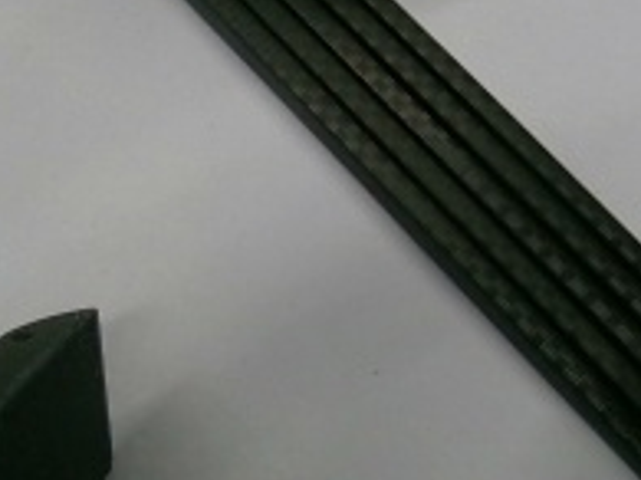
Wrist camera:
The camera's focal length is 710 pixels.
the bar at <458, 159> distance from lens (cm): 12.5
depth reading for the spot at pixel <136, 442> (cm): 10.3
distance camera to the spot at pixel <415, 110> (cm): 13.0
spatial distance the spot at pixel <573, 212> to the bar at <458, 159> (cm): 2.2
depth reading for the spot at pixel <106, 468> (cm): 10.0
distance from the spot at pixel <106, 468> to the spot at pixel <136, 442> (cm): 0.6
